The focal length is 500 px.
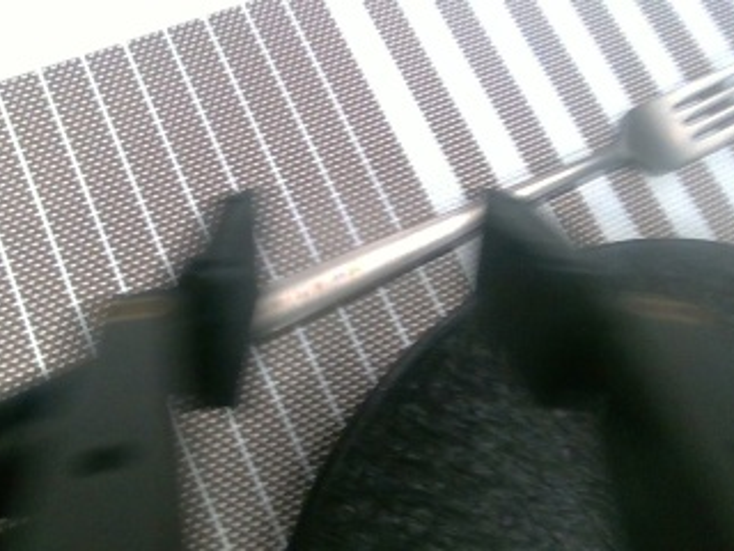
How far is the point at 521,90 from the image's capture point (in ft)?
0.514

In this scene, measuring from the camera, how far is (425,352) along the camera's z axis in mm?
113

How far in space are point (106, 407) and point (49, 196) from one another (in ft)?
0.294

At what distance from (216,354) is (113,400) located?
0.025m

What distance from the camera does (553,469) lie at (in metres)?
0.121

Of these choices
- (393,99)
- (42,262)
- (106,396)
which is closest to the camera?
(106,396)

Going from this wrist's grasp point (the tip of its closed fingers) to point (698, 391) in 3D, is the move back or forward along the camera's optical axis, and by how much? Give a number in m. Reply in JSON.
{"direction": "back", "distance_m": 0.044}

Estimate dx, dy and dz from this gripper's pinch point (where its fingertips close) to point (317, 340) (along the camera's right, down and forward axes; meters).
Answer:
(-0.011, 0.022, 0.021)

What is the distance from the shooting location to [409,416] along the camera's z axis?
0.111 metres

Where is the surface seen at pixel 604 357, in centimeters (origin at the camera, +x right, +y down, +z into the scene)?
(3.5, 1.2, 7.6)

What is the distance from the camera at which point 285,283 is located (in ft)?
0.428

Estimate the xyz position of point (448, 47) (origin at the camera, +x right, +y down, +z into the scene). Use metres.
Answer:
(0.025, -0.071, 0.155)

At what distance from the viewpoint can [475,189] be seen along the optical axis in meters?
0.146

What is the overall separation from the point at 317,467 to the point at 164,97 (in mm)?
107

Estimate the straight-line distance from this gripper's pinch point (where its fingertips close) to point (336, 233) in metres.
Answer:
0.030

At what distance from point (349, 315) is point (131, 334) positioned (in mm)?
68

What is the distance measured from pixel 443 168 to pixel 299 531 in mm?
101

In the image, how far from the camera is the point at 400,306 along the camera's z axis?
0.135 metres

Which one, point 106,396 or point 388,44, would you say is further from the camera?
point 388,44

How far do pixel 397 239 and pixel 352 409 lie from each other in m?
0.047

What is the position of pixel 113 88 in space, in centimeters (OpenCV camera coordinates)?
(-7.0, -5.2, 13.3)

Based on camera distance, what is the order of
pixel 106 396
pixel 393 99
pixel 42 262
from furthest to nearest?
1. pixel 393 99
2. pixel 42 262
3. pixel 106 396

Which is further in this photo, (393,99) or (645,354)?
(393,99)

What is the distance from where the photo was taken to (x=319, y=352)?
5.05 inches

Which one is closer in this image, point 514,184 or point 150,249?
point 150,249

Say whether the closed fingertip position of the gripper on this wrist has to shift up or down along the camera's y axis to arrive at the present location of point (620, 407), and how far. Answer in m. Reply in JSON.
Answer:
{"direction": "down", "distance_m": 0.023}

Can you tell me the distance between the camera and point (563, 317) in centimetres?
8.3
